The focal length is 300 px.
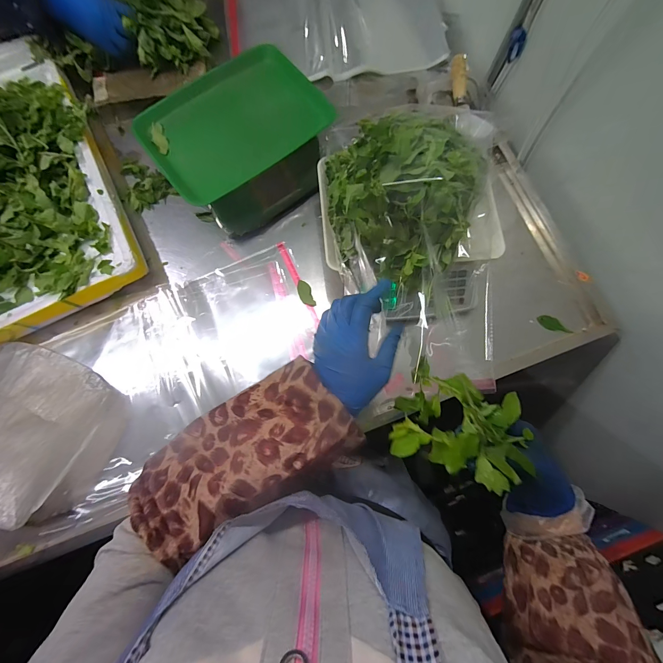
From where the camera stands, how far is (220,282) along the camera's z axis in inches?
22.15

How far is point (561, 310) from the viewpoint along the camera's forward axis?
55.6 cm

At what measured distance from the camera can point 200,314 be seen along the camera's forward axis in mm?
542

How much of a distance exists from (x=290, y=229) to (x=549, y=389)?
2.679 feet

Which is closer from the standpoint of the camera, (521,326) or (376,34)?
(521,326)

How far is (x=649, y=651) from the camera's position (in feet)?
0.86

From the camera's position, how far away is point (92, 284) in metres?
0.51

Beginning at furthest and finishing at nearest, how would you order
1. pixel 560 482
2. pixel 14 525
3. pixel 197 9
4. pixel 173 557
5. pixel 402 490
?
pixel 197 9 > pixel 14 525 > pixel 402 490 > pixel 560 482 > pixel 173 557

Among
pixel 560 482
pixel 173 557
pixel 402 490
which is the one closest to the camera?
pixel 173 557

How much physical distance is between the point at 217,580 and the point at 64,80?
91.1 centimetres

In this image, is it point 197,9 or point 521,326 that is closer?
point 521,326

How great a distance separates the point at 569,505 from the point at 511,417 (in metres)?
0.11

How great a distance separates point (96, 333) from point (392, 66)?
804 mm

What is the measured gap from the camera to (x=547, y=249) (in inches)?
22.97

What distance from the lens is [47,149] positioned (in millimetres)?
542

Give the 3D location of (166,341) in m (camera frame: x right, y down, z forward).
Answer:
(-0.287, 0.017, 0.530)

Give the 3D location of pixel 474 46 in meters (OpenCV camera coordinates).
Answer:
(0.277, -0.553, 0.592)

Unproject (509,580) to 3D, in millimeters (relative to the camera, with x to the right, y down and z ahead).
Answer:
(185, 259, 317)

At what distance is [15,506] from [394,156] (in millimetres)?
758

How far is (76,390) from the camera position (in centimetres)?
51.6

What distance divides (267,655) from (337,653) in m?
0.04

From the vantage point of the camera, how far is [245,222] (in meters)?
0.55

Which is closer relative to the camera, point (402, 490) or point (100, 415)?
point (402, 490)
